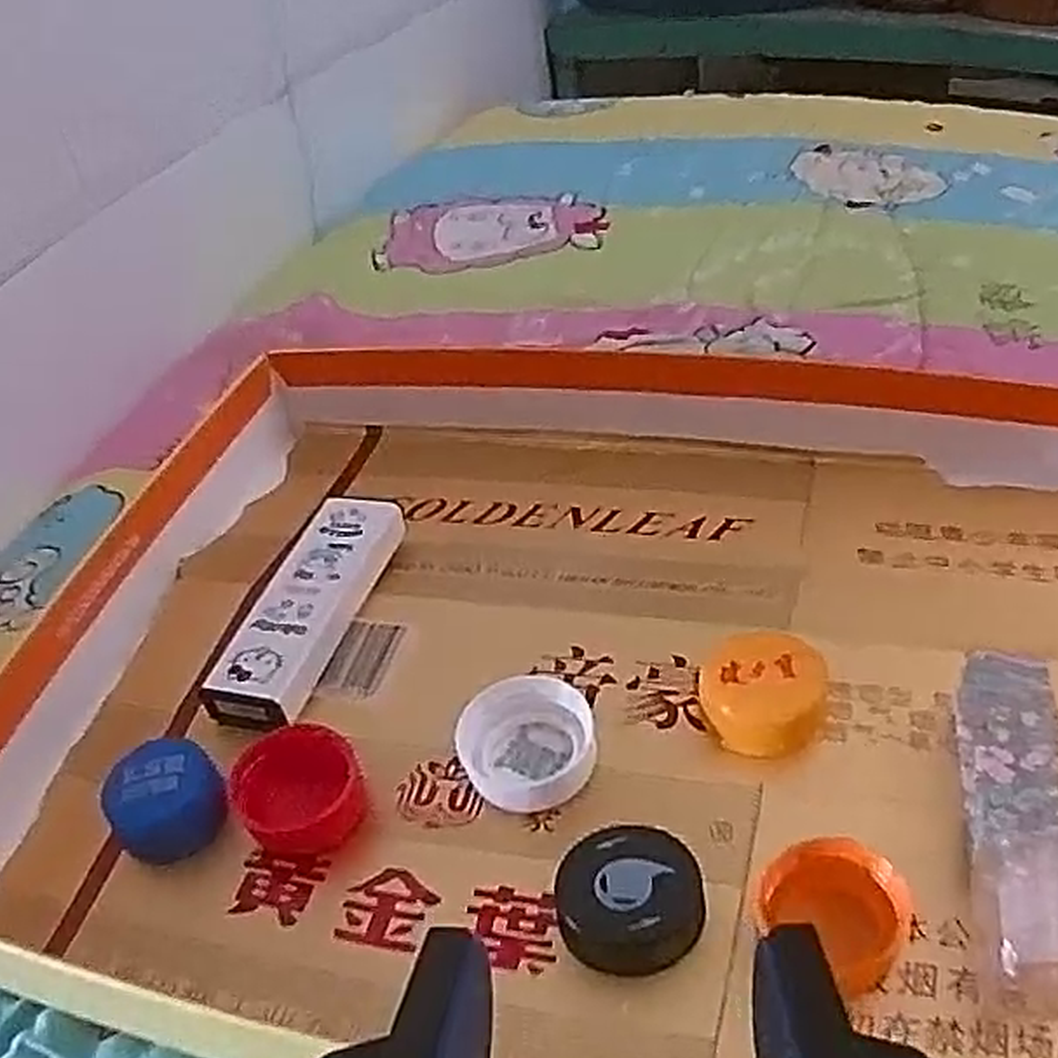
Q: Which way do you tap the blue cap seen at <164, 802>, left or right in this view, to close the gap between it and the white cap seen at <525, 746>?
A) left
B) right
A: B) right
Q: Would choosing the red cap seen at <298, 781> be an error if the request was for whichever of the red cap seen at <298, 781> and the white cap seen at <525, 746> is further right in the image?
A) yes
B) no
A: A) yes
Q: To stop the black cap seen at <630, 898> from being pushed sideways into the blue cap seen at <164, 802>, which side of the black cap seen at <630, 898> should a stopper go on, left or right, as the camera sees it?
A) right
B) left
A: B) left
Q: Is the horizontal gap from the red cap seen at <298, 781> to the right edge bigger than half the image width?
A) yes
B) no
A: A) yes
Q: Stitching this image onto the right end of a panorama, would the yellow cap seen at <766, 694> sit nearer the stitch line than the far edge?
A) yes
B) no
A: B) no
